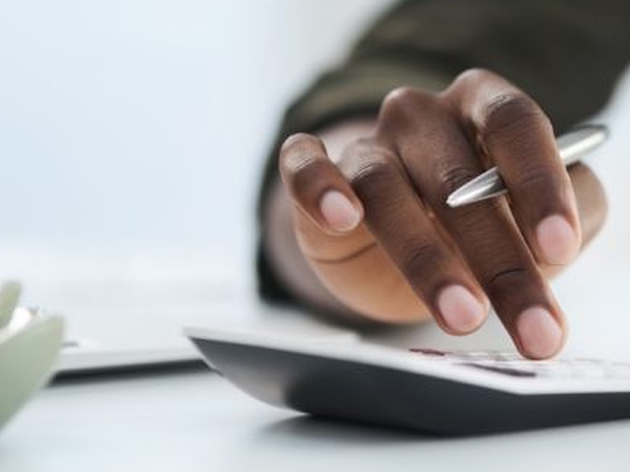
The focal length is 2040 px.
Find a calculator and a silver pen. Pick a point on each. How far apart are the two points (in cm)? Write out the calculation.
Calculator: pixel (445, 386), depth ≈ 55.0 cm
Silver pen: pixel (565, 151), depth ≈ 66.6 cm
Gap in the image plane ≈ 6.8 cm
Depth gap = 66.6 - 55.0 = 11.6 cm
Distance = √(gap in the image plane² + depth gap²) = √(6.8² + 11.6²) = 13.4 cm
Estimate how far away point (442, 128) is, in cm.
67.2
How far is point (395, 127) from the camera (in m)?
0.68
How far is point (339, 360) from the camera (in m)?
0.55
